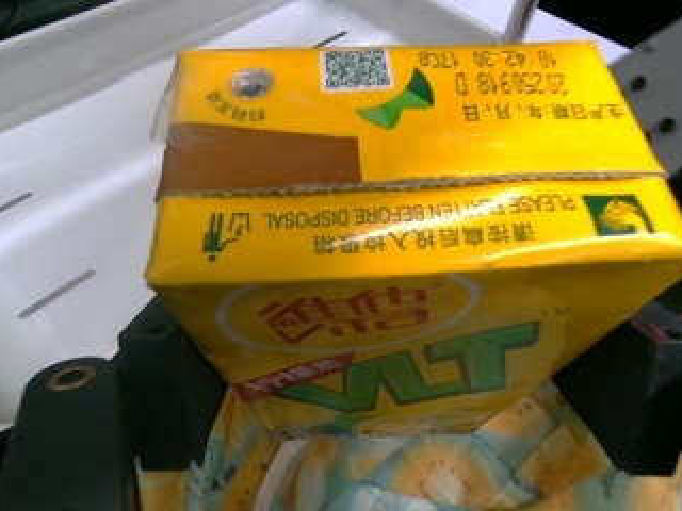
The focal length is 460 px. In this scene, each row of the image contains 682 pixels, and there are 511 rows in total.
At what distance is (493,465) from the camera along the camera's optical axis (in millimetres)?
204

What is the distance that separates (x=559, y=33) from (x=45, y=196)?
1.409 ft

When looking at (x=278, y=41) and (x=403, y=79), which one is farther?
(x=278, y=41)

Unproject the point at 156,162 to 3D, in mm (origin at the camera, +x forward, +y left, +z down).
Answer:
(256, 102, -51)

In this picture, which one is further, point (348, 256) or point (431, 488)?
point (431, 488)

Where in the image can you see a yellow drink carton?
(403, 224)

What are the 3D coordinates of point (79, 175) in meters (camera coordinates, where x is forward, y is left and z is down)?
(0.248, 0.140, -0.043)

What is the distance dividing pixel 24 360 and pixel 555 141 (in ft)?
0.71

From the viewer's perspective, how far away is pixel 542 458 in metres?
0.20

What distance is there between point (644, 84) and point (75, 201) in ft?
0.84

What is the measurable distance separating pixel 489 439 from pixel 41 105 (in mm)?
309

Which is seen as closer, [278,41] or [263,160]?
[263,160]

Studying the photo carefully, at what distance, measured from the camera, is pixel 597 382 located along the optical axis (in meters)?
0.08

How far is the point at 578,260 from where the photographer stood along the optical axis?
0.05 metres

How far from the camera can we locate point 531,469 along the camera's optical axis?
0.20 metres

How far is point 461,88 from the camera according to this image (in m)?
0.06

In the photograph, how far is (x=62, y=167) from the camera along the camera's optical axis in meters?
0.25

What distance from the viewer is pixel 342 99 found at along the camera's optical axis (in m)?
0.06
